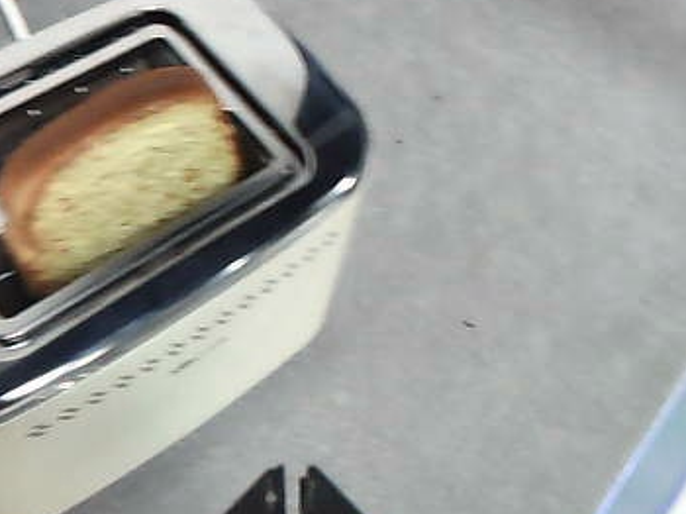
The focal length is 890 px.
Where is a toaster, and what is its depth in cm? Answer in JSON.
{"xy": [28, 403], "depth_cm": 33.8}
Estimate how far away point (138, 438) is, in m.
0.450
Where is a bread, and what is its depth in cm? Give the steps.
Location: (128, 159)
Edge pixels: (4, 238), (219, 104)
Apparent size = √((219 - 4)² + (238 - 104)²) = 253 px
Actual size ≈ 9.9 cm
Distance from the camera = focal length · actual size / apparent size = 890 · 9.9 / 253 = 34.8 cm
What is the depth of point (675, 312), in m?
0.603
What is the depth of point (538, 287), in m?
0.599
